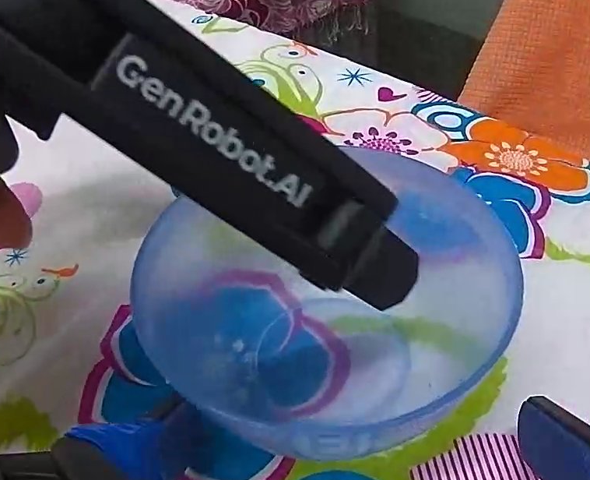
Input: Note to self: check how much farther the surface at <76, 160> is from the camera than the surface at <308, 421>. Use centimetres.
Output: about 12 cm
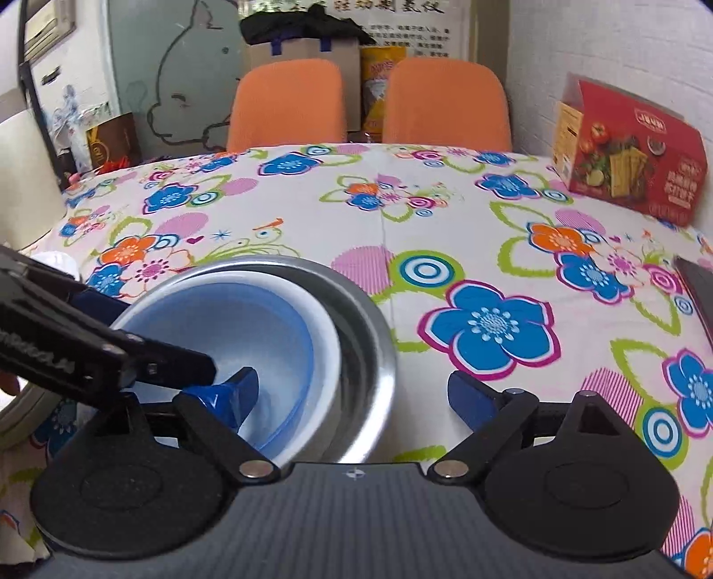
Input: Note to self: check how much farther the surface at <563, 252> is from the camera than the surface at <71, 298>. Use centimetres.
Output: about 12 cm
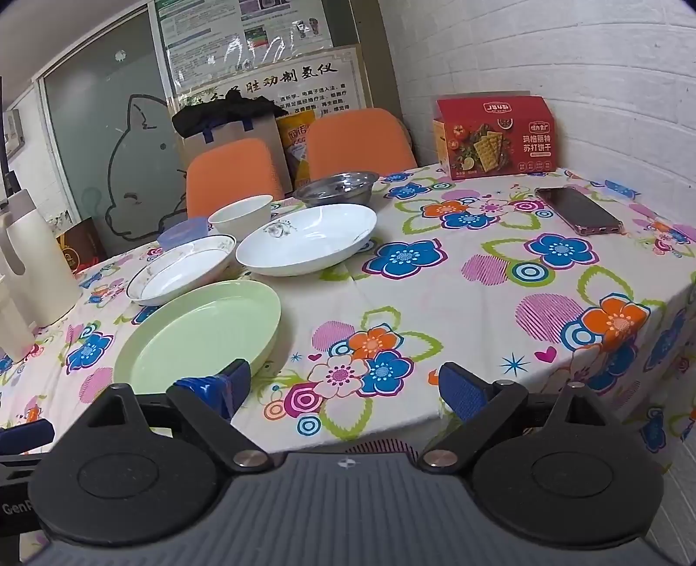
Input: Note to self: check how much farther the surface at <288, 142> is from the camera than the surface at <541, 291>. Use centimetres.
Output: about 109 cm
